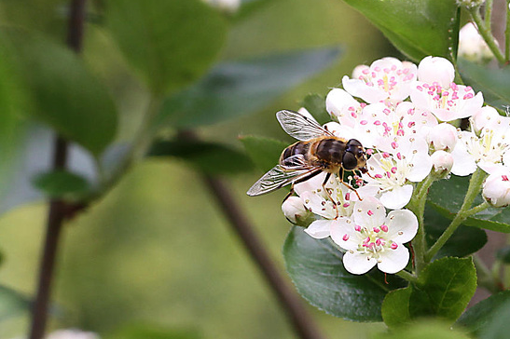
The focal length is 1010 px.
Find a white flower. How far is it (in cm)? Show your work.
Position in the image: (375, 237)
Endpoints: (334, 241), (416, 233)
Size in pixels = √((416 − 334)² + (241 − 233)²) = 82 px
Real size ≈ 1.1 cm
Depth = focal length × real size ÷ size in pixels = 1010 × 1.1 ÷ 82 = 13.5 cm
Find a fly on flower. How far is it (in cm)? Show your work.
Position in the image: (310, 155)
Endpoints: (247, 191), (359, 142)
Size in pixels = √((359 − 247)² + (191 − 142)²) = 122 px
Real size ≈ 1.9 cm
Depth = focal length × real size ÷ size in pixels = 1010 × 1.9 ÷ 122 = 15.7 cm
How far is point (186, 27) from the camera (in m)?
0.218
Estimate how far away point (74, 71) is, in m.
0.214
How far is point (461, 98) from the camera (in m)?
0.141
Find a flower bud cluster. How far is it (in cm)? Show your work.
Position in the image: (404, 157)
Endpoints: (309, 234), (480, 92)
Size in pixels = √((480 − 309)² + (234 − 92)²) = 222 px
Real size ≈ 3.1 cm
Depth = focal length × real size ÷ size in pixels = 1010 × 3.1 ÷ 222 = 14.1 cm
